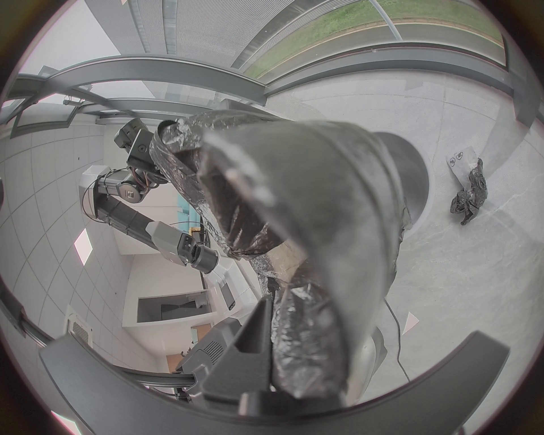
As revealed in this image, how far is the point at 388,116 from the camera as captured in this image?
1.155 ft

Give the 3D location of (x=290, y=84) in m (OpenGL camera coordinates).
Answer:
(0.119, 0.829, -0.713)

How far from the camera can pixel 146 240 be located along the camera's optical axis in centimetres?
38.3

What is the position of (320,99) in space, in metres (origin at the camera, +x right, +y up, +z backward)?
(0.244, 0.586, -0.586)

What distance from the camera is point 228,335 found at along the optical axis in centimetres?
22.9

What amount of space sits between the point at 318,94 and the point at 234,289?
3.028 feet

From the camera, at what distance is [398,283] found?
35.6cm

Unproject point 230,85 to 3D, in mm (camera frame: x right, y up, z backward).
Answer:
(-300, 972, -834)

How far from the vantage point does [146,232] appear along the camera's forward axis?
1.258 ft

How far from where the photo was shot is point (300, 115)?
712mm

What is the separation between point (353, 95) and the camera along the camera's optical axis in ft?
1.455

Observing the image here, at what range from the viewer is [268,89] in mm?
910

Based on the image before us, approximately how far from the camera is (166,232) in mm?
414
